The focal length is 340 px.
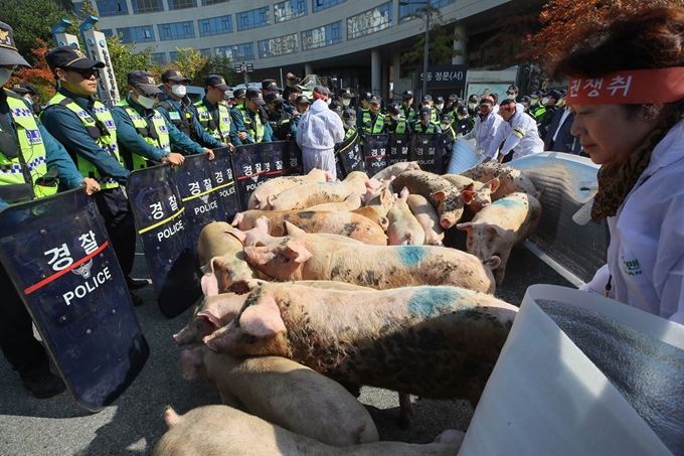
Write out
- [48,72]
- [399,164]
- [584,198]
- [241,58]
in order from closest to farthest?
[584,198] → [399,164] → [48,72] → [241,58]

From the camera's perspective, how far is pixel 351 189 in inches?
257

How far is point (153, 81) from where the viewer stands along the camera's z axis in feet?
18.3

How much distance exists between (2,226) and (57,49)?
110 inches

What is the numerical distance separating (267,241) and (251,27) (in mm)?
59732

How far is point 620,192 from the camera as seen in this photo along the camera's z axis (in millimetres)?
1646

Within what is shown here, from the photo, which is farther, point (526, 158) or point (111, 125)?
point (526, 158)

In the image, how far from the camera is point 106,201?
4.46 m

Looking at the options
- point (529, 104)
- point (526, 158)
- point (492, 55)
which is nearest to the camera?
point (526, 158)

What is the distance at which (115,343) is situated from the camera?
3.24m

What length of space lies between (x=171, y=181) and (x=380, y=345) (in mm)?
3615

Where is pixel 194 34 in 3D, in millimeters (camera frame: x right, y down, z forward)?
(-23681, -31036, 54844)

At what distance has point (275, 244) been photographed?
3684 millimetres

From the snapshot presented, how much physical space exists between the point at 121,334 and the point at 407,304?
2.82 m

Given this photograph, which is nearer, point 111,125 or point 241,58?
point 111,125

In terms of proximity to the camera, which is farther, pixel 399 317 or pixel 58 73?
pixel 58 73

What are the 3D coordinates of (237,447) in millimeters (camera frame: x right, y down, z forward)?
(-568, 1195, 1860)

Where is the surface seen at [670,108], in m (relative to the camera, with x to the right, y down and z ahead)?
(1.41, -0.51, 1.46)

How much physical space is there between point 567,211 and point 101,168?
235 inches

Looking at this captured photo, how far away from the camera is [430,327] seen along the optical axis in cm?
224

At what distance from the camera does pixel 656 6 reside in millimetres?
1504

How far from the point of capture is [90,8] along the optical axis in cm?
2506

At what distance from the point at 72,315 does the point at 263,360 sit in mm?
1737
